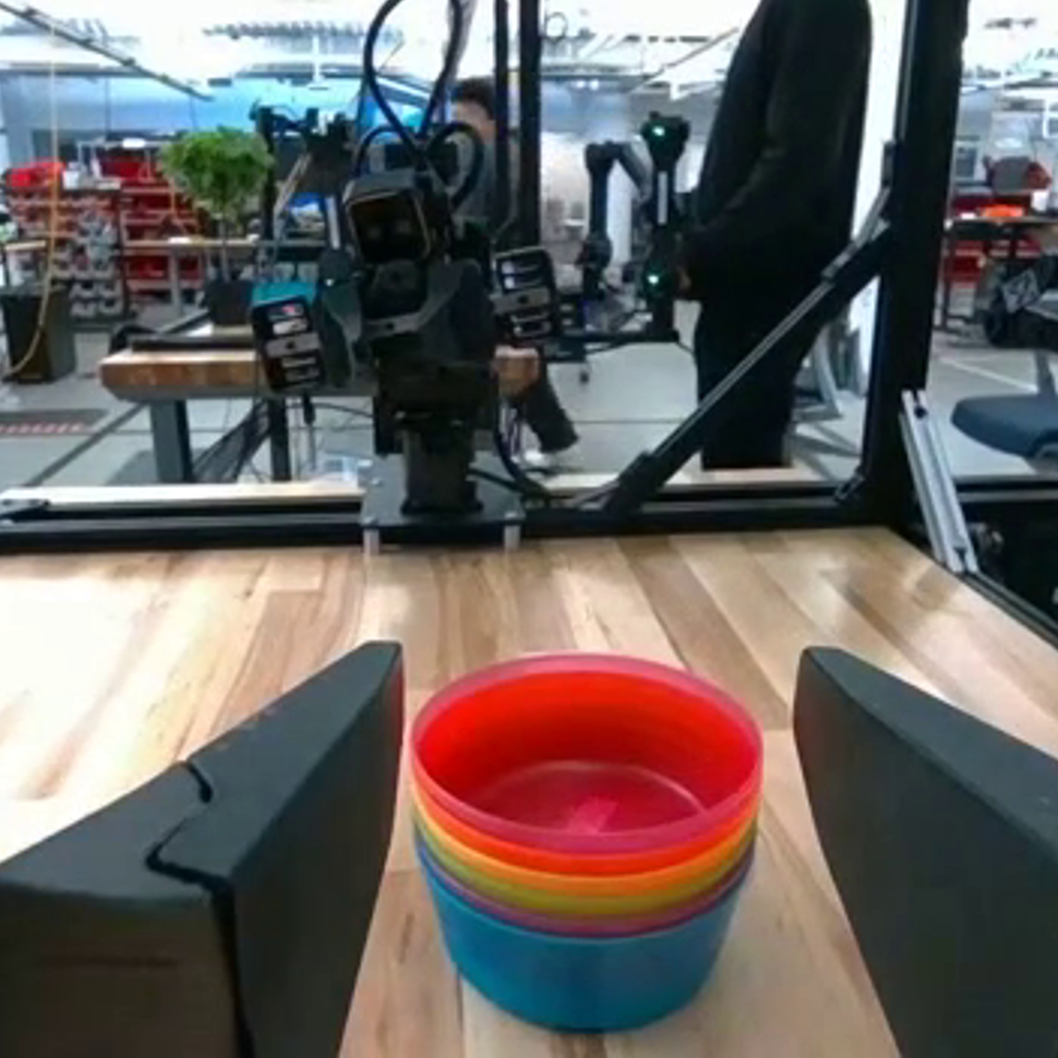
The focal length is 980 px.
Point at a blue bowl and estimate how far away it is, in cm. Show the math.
Position in the image: (587, 984)
Opposite edges: (446, 939), (719, 949)
Apparent size = √((719 - 446)² + (949 - 939)²) = 273 px
Real size ≈ 9.1 cm
Distance = focal length × real size / apparent size = 980 × 9.1 / 273 = 32.7 cm
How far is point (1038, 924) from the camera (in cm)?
6.5
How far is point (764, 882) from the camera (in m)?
0.381
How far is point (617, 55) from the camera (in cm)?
430.4
